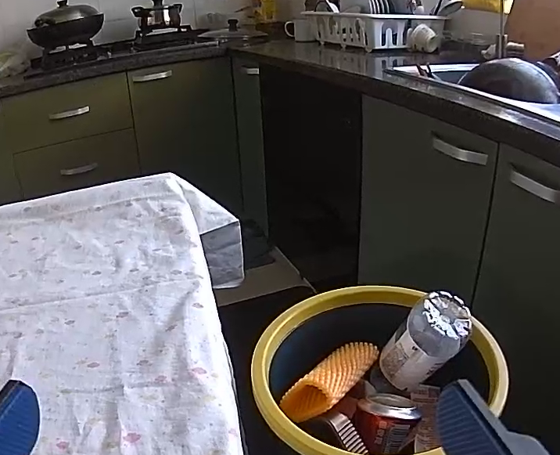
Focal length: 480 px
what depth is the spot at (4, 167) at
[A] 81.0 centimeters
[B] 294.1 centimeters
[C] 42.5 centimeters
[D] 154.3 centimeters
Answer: D
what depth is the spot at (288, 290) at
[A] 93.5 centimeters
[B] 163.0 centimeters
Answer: B
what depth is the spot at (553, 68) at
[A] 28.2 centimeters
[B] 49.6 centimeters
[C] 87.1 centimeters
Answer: C
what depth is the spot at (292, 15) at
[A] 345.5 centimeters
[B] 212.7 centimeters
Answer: B
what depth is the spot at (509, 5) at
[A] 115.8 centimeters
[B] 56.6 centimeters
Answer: A
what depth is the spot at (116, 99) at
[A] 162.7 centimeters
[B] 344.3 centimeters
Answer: A
